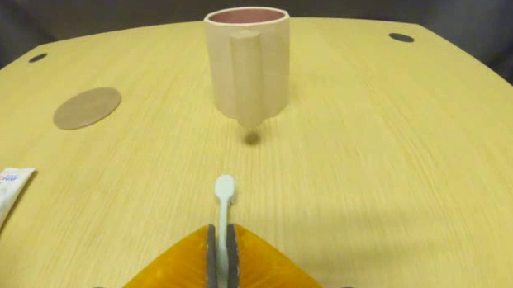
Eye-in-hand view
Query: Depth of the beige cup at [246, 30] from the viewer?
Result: roughly 0.188 m
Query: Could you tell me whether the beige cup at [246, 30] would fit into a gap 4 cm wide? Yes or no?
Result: no
